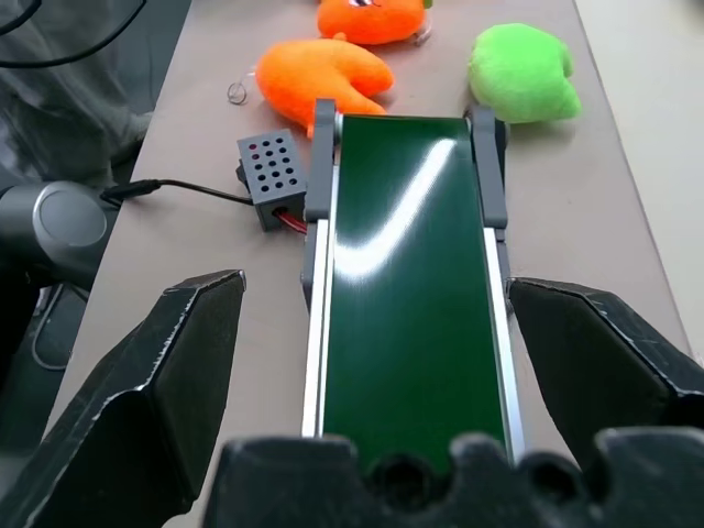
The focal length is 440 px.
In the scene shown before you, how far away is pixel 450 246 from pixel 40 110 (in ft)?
3.113

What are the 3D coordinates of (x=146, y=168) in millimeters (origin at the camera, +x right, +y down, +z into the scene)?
(-151, -69, 332)

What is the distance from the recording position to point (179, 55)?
15.45 inches

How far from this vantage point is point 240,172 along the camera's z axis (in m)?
0.297

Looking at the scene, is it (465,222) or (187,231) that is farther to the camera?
(187,231)

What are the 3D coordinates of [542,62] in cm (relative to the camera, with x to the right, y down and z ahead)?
(14.3, -14.4, 31.8)

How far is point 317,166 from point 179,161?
0.143 metres

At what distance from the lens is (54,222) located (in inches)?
13.18

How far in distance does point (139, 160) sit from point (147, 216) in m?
0.055

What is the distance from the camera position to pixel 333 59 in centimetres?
32.8

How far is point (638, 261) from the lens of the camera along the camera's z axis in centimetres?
29.6

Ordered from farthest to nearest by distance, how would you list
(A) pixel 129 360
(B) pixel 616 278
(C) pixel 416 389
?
1. (B) pixel 616 278
2. (C) pixel 416 389
3. (A) pixel 129 360

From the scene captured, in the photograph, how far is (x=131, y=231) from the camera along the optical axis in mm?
306

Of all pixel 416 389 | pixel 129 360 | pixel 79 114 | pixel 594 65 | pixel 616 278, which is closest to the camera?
pixel 129 360

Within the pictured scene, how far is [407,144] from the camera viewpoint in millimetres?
257

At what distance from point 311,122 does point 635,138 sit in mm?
258

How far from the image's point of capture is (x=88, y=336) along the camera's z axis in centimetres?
26.8

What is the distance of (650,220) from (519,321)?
0.280 meters

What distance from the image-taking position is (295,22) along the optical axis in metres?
0.413

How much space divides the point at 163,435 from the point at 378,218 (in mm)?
183

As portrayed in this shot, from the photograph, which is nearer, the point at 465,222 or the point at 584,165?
the point at 465,222

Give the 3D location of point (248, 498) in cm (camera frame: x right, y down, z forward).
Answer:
(-1.0, 2.3, 4.2)

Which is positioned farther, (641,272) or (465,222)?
(641,272)
